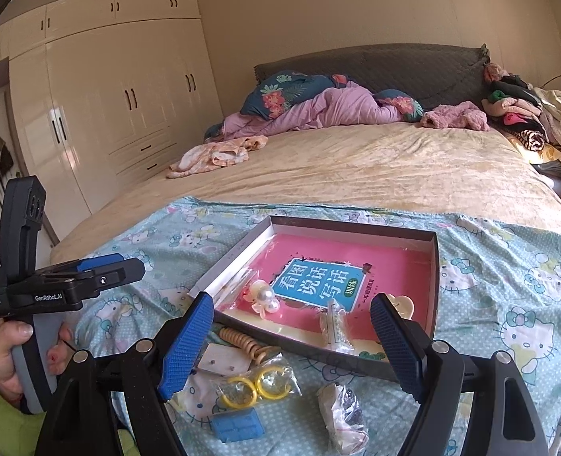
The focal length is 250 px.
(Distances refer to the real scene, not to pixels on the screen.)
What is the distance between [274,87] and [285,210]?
116.4cm

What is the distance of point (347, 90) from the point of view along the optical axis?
1.316 m

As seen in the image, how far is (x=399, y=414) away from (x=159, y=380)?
218mm

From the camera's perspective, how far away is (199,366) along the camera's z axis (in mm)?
244

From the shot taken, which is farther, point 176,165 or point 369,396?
point 176,165

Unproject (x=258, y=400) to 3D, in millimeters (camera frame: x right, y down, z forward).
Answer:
(-26, 179, 207)

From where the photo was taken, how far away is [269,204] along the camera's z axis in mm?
597

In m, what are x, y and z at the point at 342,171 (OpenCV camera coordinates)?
(0.182, -0.169, 0.691)

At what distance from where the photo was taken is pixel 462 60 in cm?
112.0

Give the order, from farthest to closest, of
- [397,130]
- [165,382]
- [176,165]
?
[176,165] → [397,130] → [165,382]

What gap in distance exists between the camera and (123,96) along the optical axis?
1.710 meters

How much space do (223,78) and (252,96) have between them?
163.3cm

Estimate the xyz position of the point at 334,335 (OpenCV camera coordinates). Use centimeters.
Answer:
(5.5, 11.1, 23.1)

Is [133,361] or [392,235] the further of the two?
[392,235]

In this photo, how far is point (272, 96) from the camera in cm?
134.0

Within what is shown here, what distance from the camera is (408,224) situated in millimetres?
406

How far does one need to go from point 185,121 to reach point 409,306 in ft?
9.207

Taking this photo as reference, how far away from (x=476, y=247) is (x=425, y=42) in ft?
6.808

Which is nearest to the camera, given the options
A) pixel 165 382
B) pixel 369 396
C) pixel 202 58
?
pixel 165 382

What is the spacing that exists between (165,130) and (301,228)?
7.890 ft

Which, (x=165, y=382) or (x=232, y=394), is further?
(x=232, y=394)

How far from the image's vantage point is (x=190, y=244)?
0.499 meters

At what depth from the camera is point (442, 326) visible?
0.725ft
